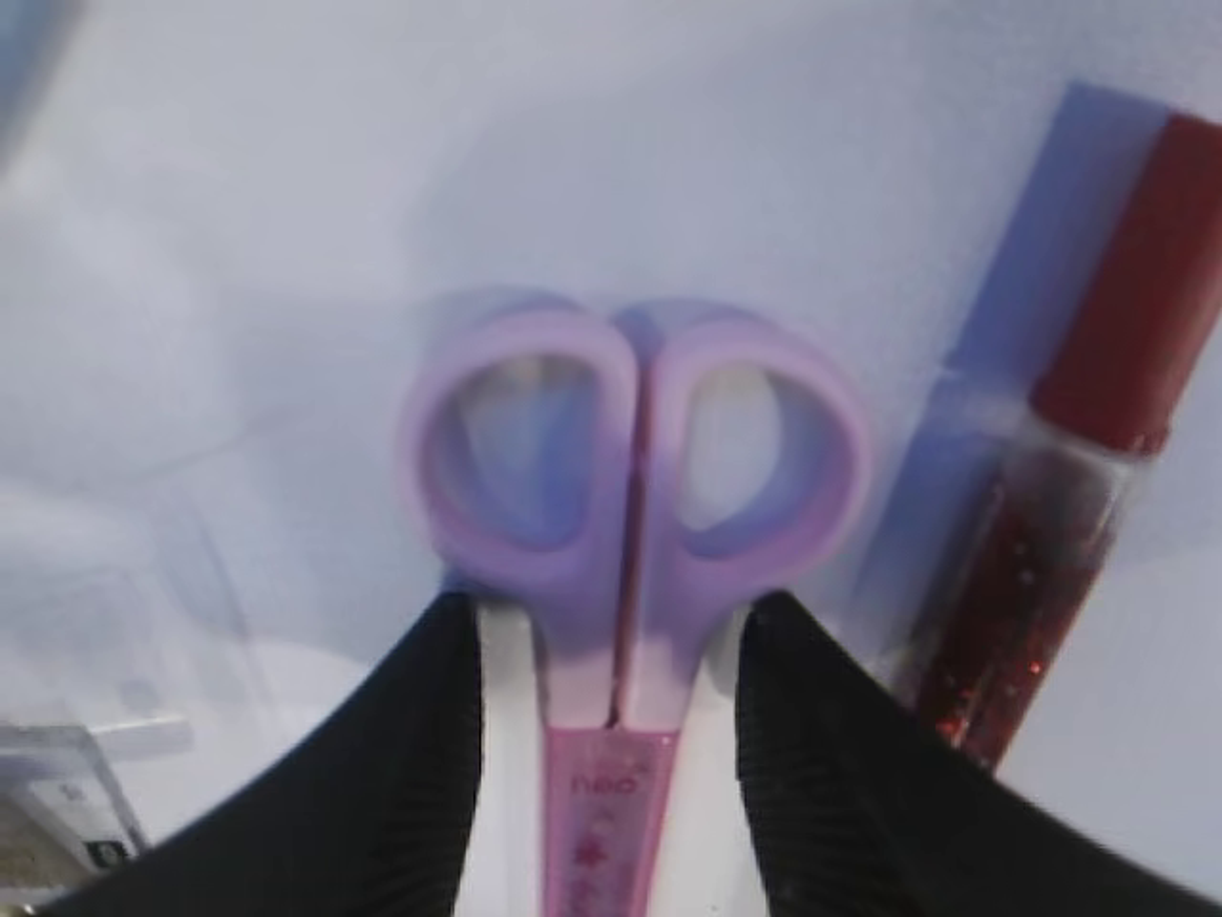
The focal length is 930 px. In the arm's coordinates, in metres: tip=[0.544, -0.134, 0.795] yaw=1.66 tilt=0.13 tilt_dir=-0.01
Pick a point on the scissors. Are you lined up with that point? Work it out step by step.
Scissors: pixel (621, 480)
Spot straight below the gripper: (605, 618)
Error right in the picture ≈ 0.002 m
Error up in the picture ≈ 0.024 m
Picture right, in the arm's axes = (cos(yaw), sin(yaw)) = (cos(1.66), sin(1.66)) = (-0.089, 0.996)
Picture up, in the arm's axes = (-sin(yaw), cos(yaw)) = (-0.996, -0.089)
Move = error right · picture right + error up · picture up = 0.002 · (-0.089, 0.996) + 0.024 · (-0.996, -0.089) = (-0.024, 0.000) m
Goal = tip + move = (0.544, -0.134) + (-0.024, 0.000) = (0.520, -0.134) m
Length of the move = √((-0.024)² + 0.000²) = 0.024 m
Lined up (within 0.02 m)? 0.024 ≥ 0.02, so no
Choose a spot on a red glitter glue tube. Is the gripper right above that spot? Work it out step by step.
Red glitter glue tube: pixel (1070, 518)
Spot straight below the gripper: (605, 618)
Error right in the picture ≈ 0.050 m
Error up in the picture ≈ 0.024 m
Picture right, in the arm's axes = (cos(yaw), sin(yaw)) = (cos(1.66), sin(1.66)) = (-0.089, 0.996)
Picture up, in the arm's axes = (-sin(yaw), cos(yaw)) = (-0.996, -0.089)
Move = error right · picture right + error up · picture up = 0.050 · (-0.089, 0.996) + 0.024 · (-0.996, -0.089) = (-0.028, 0.048) m
Goal = tip + move = (0.544, -0.134) + (-0.028, 0.048) = (0.516, -0.086) m
Length of the move = √((-0.028)² + 0.048²) = 0.056 m
Lined up (within 0.02 m)? 0.056 ≥ 0.02, so no
